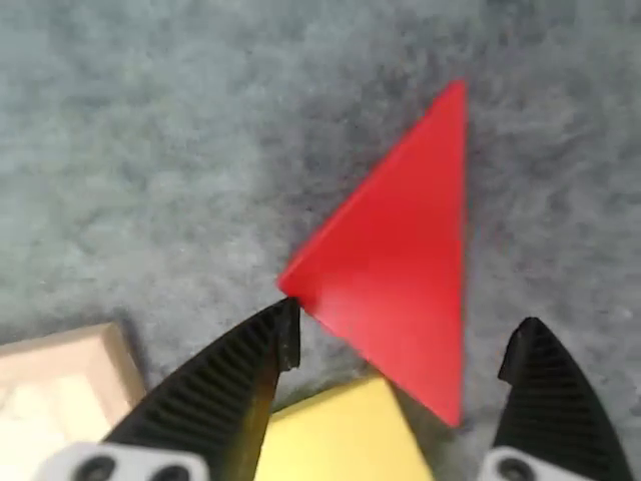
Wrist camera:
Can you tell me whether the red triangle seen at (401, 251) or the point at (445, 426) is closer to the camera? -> the red triangle seen at (401, 251)
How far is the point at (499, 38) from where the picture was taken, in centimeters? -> 11.1 cm
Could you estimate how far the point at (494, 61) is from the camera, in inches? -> 4.4 in
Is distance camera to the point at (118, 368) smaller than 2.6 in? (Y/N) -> N
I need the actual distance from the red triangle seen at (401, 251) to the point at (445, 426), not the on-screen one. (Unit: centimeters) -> 6.4 cm
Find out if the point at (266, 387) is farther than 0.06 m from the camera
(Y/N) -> Y
